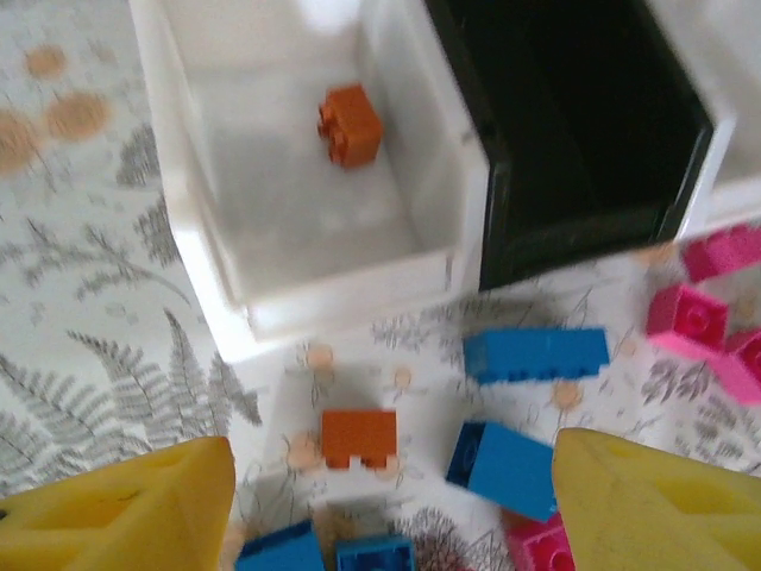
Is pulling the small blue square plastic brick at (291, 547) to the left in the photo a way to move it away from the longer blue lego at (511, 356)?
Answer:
yes
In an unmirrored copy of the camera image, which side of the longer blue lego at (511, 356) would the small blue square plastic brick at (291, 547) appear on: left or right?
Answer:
left
